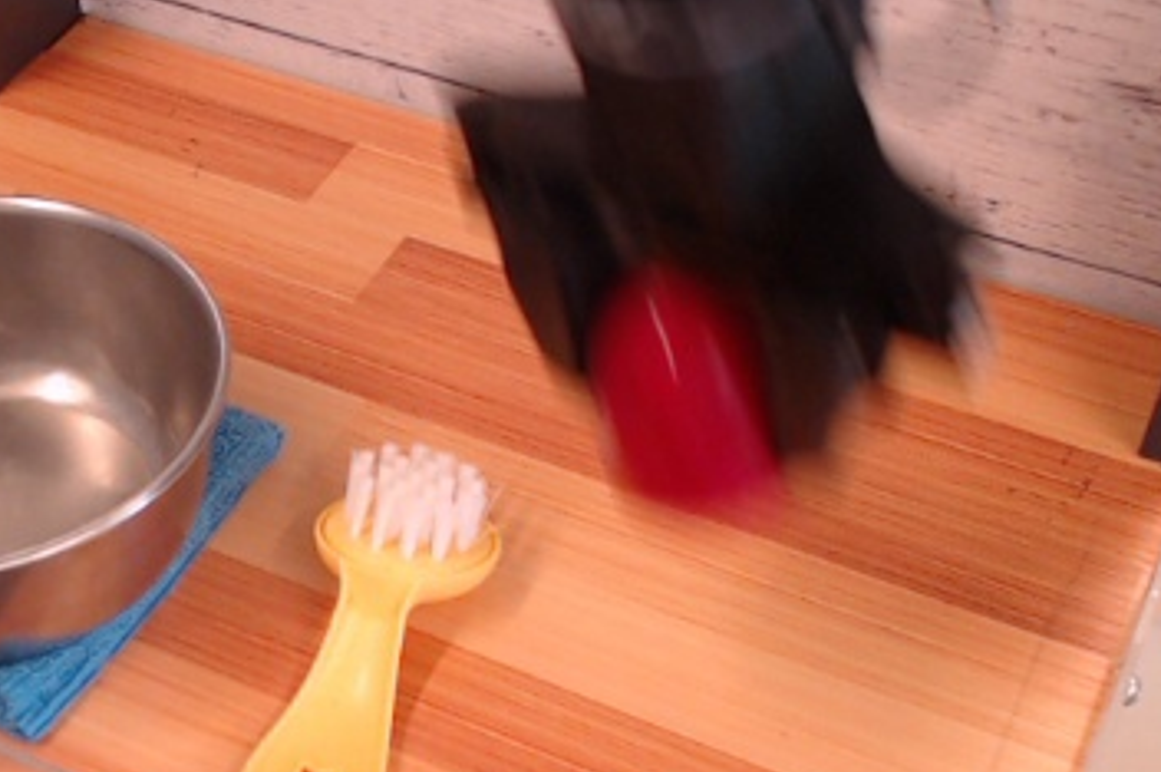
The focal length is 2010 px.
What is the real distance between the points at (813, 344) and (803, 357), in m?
0.005
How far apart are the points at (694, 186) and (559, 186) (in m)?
0.040
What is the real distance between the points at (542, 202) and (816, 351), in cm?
5.7
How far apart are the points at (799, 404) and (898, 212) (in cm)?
4.1
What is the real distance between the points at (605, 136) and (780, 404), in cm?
6.0
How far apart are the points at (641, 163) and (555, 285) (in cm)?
4.3
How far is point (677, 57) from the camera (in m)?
0.295
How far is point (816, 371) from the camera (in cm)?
33.9
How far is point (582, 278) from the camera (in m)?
0.374
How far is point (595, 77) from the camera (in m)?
0.320
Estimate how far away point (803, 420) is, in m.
0.354
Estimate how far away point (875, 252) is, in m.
0.320
